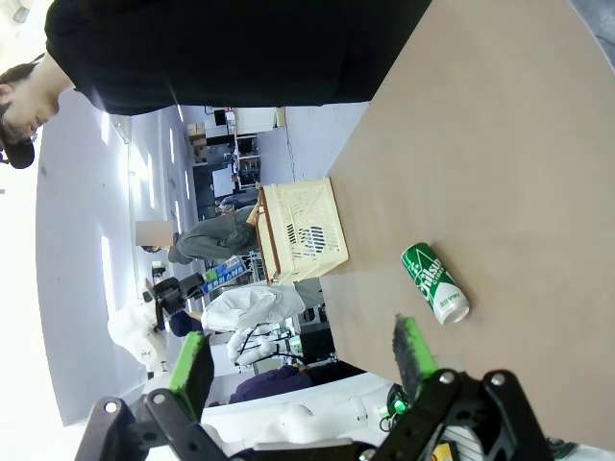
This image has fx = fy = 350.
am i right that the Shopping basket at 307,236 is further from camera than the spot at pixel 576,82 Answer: Yes
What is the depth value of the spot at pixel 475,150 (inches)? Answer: 15.5
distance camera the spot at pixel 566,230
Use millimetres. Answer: 275
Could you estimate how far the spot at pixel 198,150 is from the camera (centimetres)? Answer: 505.8
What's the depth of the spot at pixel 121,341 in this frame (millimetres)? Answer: 816
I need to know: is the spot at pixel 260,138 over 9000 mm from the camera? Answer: No
